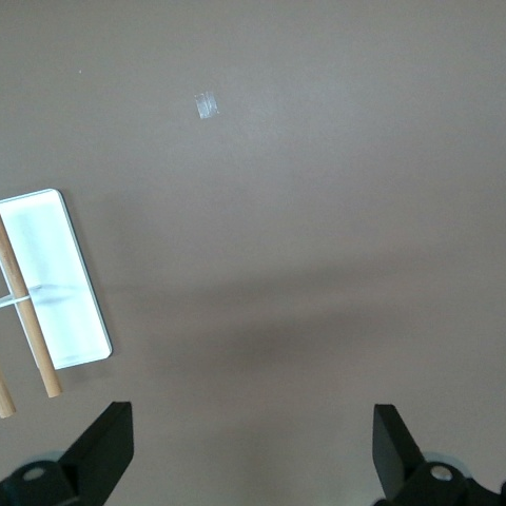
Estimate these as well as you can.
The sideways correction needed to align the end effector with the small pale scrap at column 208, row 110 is 0.08 m to the left.
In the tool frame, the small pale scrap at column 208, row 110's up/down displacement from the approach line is 0.22 m up.
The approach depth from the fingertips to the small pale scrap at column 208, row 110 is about 0.37 m.
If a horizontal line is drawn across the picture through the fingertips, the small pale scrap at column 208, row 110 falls above it.
